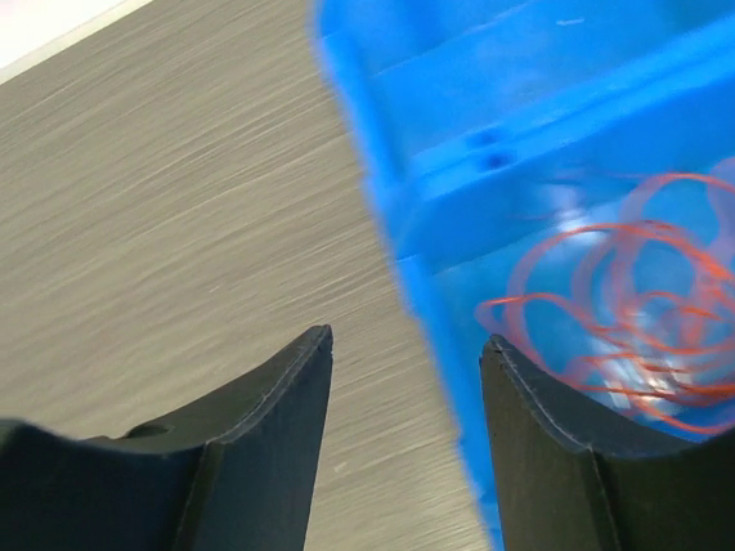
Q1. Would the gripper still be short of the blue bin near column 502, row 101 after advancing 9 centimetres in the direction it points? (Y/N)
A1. Y

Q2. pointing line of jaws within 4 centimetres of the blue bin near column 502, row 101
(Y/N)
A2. N

